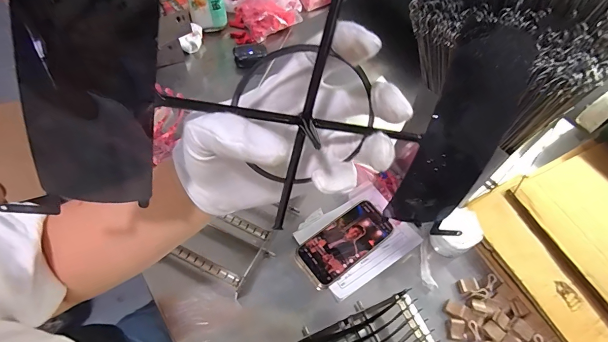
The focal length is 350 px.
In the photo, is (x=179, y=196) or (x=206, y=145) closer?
(x=206, y=145)

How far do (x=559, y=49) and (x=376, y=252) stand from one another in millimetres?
359

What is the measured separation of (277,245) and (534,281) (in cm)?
39.3

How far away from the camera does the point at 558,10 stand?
350mm

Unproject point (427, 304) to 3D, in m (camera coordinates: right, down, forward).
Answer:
(0.190, 0.204, 0.540)

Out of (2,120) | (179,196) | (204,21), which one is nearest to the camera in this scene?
(179,196)

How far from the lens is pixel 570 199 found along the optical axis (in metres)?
0.600

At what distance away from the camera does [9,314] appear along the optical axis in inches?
10.35

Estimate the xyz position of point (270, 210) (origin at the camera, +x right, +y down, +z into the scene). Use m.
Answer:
(-0.057, 0.067, 0.604)

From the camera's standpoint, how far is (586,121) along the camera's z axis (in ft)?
2.176

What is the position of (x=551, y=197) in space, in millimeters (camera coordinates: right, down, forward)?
(423, 45, 602)

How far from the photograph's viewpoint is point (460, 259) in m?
0.591

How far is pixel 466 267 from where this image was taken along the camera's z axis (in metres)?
0.583

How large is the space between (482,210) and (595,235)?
184mm

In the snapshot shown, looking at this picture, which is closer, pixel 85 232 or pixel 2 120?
pixel 85 232

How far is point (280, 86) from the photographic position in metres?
0.211

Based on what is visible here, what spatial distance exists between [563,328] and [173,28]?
831mm

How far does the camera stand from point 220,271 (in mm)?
475

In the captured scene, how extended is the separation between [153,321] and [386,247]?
1.220ft

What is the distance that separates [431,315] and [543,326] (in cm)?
15.7

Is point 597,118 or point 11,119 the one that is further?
point 11,119

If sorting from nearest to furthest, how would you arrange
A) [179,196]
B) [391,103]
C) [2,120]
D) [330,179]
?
1. [391,103]
2. [330,179]
3. [179,196]
4. [2,120]

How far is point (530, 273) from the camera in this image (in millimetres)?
534
